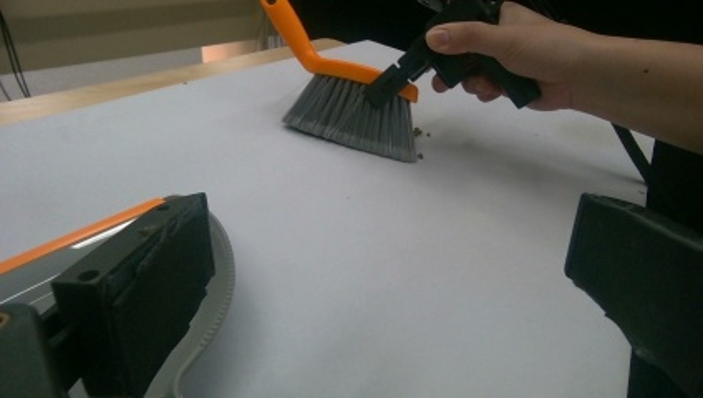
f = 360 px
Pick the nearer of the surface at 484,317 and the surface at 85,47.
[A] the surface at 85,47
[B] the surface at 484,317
[B]
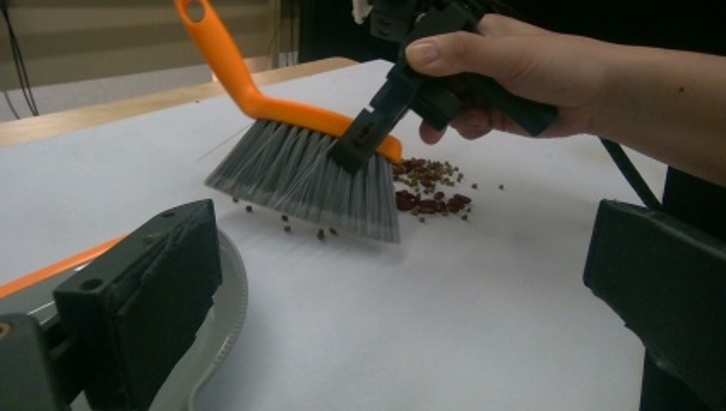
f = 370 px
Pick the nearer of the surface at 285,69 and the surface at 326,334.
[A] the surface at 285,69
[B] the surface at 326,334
[B]
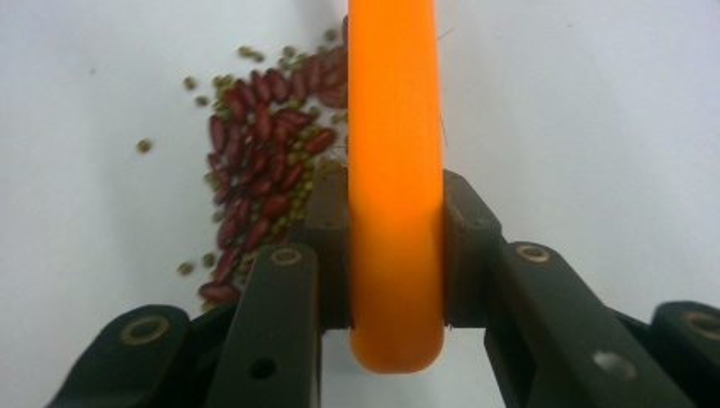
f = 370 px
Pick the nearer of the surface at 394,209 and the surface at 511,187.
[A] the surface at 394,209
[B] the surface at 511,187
[A]
